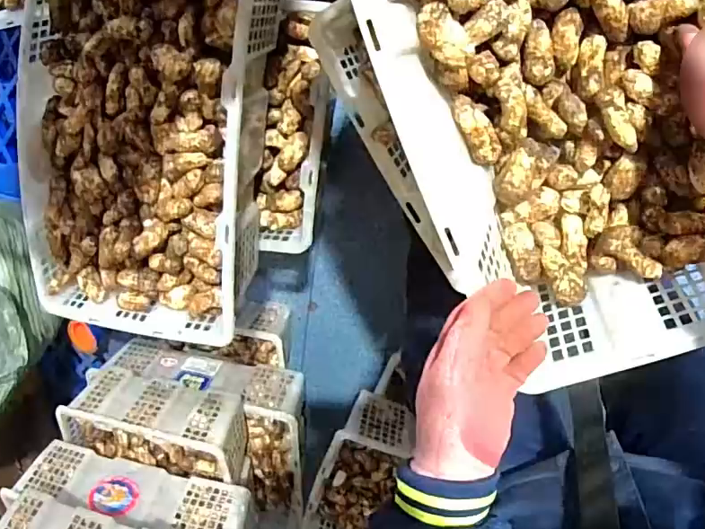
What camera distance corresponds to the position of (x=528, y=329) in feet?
1.275

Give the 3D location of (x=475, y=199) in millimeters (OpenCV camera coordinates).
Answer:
(106, -57, 475)

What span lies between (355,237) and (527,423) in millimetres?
643

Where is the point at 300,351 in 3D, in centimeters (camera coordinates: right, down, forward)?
(-12.4, 19.1, 125.9)

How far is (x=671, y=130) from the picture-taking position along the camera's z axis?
442 millimetres

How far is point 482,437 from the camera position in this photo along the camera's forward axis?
356 millimetres

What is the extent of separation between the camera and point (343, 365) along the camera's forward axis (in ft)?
4.089

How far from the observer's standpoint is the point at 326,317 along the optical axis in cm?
120.9

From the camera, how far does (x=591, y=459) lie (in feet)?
1.349

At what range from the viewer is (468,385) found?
1.151 feet

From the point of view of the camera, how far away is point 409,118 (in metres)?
0.405

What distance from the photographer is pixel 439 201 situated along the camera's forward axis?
0.416m

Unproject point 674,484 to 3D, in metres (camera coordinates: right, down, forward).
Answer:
(0.259, 0.183, 0.373)
